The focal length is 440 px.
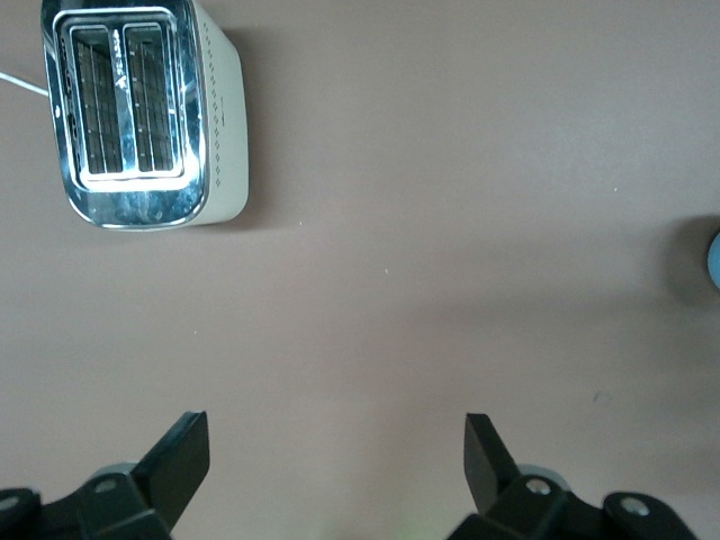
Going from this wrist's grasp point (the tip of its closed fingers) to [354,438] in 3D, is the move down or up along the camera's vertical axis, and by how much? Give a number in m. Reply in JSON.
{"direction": "down", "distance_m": 0.188}

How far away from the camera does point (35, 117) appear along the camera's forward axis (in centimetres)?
59.9

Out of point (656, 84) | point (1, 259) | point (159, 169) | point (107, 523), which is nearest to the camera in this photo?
point (107, 523)

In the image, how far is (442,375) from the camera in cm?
65.1

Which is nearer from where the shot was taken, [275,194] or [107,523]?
[107,523]

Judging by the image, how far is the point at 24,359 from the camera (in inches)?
25.74

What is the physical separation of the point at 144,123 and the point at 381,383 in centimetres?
45.7

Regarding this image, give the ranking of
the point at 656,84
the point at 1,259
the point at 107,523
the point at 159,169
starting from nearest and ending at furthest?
the point at 107,523 → the point at 159,169 → the point at 656,84 → the point at 1,259

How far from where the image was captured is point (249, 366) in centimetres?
65.2

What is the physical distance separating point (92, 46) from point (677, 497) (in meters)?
0.996

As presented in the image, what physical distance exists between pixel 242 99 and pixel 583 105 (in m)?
0.458

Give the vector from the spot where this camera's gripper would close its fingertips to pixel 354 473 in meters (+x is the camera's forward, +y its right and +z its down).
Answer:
(0.512, -0.003, 0.247)

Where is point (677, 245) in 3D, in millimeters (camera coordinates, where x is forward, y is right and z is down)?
(618, 450, -42)

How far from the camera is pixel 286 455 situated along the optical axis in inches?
26.50

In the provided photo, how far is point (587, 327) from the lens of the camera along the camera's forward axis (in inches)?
25.10

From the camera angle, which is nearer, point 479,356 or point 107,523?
point 107,523

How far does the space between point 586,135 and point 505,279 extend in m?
0.226

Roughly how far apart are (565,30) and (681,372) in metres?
0.520

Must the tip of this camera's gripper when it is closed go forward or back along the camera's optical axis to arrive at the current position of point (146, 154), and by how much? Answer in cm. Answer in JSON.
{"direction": "forward", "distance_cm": 28.6}

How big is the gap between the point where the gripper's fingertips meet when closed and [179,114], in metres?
0.391

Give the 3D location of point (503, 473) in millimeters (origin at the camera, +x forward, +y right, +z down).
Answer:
(114, 37, 52)

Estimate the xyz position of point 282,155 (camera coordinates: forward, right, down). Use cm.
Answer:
(60.5, -11.2, -16.5)

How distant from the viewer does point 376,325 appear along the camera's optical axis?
641 mm

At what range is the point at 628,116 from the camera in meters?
0.592

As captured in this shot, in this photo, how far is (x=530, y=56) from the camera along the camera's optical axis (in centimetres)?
58.2

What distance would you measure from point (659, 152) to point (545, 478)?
0.651 metres
